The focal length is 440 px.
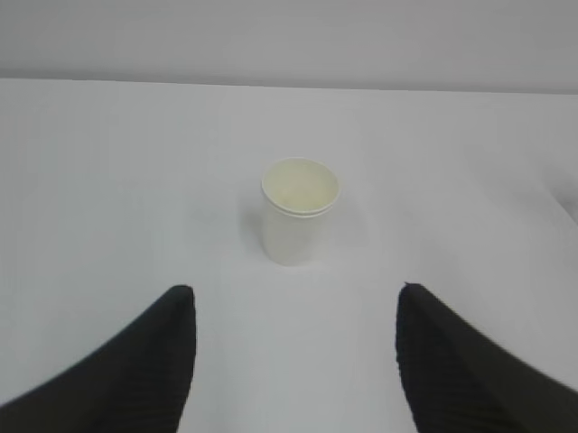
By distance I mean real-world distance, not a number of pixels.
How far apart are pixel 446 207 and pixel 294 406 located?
295 mm

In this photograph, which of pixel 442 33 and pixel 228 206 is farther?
pixel 442 33

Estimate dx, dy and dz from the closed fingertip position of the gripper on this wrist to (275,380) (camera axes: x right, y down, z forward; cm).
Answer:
(-1.3, 10.9, 23.2)

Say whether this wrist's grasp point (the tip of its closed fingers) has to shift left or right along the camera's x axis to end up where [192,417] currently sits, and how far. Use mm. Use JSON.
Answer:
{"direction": "left", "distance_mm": 72}

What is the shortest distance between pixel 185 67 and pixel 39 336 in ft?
1.394

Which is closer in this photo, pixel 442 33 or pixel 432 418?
pixel 432 418

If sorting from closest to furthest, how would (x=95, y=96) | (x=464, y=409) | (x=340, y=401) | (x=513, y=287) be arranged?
(x=464, y=409) < (x=340, y=401) < (x=513, y=287) < (x=95, y=96)

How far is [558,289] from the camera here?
17.82 inches

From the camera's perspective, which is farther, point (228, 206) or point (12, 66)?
point (12, 66)

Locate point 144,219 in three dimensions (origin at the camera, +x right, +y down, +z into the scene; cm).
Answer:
(-14.7, 1.8, 45.5)

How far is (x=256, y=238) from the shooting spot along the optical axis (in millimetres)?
454

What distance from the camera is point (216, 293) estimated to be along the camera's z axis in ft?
1.320

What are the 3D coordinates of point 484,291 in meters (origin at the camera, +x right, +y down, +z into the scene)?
(0.192, 0.089, 0.439)

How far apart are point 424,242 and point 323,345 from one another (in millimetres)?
173

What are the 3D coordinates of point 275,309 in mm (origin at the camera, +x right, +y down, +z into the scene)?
(-12, 97, 398)

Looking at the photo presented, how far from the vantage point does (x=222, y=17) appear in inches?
23.61

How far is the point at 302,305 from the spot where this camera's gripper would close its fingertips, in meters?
0.291

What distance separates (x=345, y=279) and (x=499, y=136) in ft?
1.204

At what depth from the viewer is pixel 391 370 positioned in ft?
1.213

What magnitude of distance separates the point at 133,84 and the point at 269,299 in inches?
15.59

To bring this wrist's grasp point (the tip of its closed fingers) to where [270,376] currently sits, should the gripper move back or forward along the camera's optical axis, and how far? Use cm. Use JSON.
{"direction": "forward", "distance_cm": 23.4}

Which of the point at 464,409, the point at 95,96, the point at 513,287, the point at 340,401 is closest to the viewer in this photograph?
the point at 464,409

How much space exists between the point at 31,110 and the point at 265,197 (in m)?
0.370

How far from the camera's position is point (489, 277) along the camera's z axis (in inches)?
17.85

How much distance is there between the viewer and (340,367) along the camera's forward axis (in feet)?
1.202

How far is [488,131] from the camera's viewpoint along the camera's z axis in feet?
2.129

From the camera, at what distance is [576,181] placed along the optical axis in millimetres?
585
